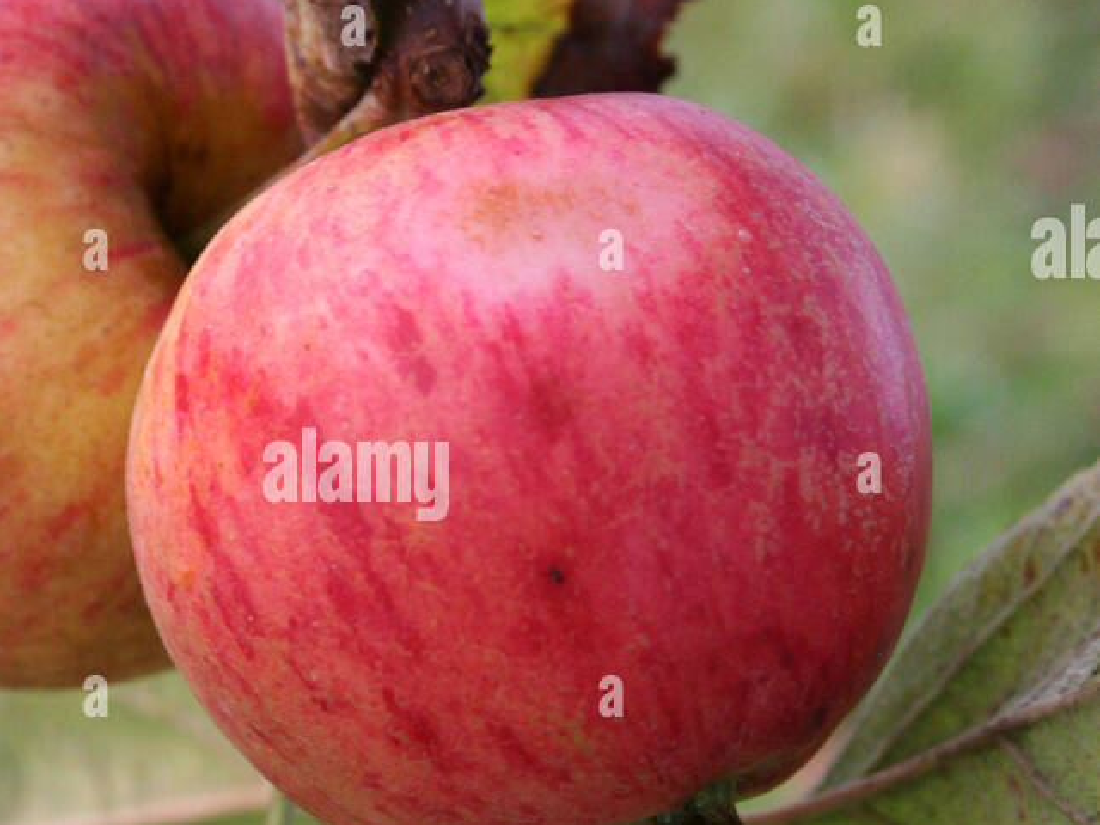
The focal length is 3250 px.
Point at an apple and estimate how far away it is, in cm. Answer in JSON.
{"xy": [530, 482], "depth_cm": 26.5}
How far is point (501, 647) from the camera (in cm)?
26.7
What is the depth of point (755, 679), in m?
0.270
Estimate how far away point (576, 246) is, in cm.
26.7
